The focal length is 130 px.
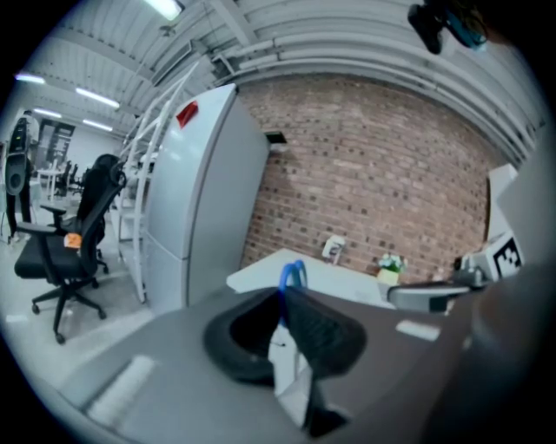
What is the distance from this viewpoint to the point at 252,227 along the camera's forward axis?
40.35 inches

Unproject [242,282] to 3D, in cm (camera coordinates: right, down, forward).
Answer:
(-11.7, 19.4, 38.9)

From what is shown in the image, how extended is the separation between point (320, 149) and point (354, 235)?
654 mm

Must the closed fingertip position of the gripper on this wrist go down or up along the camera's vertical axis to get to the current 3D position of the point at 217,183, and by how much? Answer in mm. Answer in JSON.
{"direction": "up", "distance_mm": 237}

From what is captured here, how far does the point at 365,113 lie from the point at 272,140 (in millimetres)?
782

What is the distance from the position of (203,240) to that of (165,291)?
0.415 metres

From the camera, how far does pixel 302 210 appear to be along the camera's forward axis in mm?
899

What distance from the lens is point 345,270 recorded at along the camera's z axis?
0.745 metres

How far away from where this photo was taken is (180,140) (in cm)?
49.1

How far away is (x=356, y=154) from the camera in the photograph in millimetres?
776

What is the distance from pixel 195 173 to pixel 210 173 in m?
0.074

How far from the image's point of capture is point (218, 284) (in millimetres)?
768

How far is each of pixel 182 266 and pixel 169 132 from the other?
747mm

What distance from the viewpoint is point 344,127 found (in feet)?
2.613

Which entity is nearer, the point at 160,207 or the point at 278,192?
the point at 160,207

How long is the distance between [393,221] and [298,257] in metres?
0.672

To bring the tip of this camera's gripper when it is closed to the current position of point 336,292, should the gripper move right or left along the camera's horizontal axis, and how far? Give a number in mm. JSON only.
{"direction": "right", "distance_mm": 216}

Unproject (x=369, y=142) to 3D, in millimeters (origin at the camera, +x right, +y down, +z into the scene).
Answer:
(647, -572, 740)

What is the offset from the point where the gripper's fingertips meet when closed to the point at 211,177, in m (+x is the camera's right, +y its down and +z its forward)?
(-0.308, -0.253, 0.414)

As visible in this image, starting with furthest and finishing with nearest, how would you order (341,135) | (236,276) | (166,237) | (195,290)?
(341,135)
(195,290)
(166,237)
(236,276)

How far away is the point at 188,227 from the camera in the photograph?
48.6 centimetres

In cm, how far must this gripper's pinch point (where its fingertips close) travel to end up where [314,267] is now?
63.1

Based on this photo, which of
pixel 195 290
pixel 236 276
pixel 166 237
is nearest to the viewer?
pixel 236 276

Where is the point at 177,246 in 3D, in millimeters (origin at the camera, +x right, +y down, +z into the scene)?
(-444, 108, 483)

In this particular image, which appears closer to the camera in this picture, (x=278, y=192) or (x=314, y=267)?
(x=314, y=267)

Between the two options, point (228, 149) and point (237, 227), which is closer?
point (228, 149)

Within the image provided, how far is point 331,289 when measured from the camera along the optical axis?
474 mm
